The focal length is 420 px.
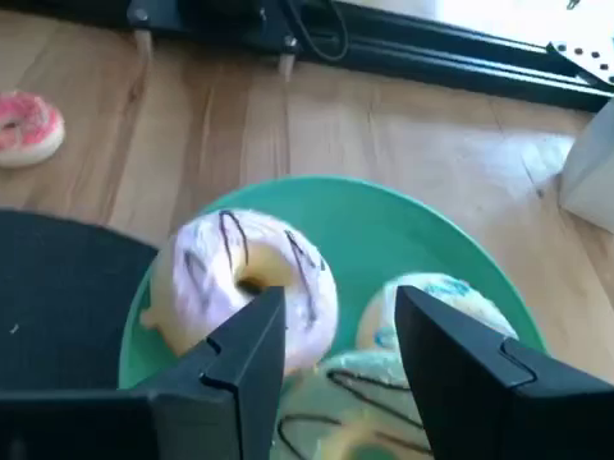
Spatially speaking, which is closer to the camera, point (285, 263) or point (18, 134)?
point (285, 263)

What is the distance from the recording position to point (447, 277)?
199 mm

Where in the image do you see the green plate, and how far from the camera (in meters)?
(454, 261), 0.229 meters

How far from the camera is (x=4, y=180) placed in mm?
215

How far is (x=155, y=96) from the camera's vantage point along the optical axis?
274 mm

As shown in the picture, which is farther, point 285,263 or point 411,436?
point 285,263

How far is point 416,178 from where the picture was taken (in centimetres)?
28.5

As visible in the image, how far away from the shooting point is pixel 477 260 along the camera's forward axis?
0.225 meters

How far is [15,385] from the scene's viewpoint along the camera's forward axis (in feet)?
0.537

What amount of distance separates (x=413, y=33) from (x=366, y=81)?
61 mm

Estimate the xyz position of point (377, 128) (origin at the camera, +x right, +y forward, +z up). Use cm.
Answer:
(5.2, 30.5, 7.4)

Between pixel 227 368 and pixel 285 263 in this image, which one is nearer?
pixel 227 368

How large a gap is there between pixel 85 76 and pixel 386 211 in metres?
0.214

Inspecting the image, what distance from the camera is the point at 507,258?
0.260 metres

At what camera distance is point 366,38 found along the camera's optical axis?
339 millimetres

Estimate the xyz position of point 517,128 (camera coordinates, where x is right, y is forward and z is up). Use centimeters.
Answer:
(17.6, 34.6, 8.5)

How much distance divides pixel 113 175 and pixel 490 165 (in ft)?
0.849

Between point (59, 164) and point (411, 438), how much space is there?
0.726ft

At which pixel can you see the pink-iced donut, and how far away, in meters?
(243, 288), 0.176 meters
